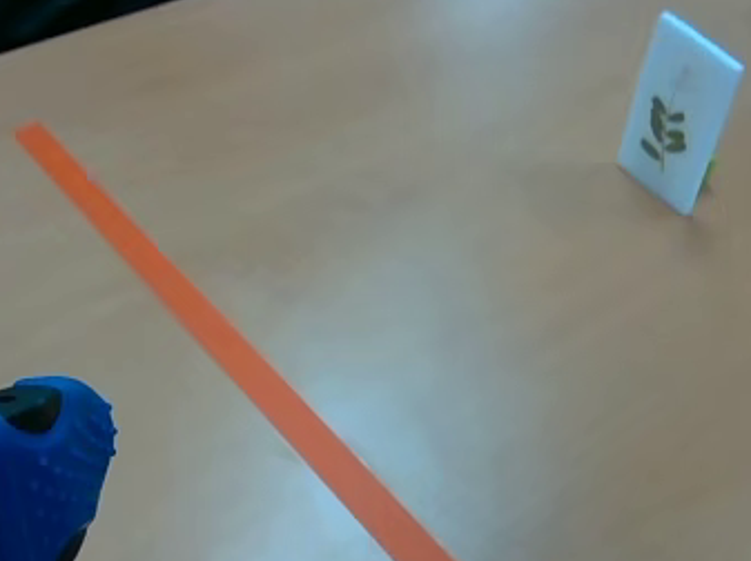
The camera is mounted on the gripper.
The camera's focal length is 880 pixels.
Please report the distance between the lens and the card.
47.2 cm

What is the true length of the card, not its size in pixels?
8.8 cm

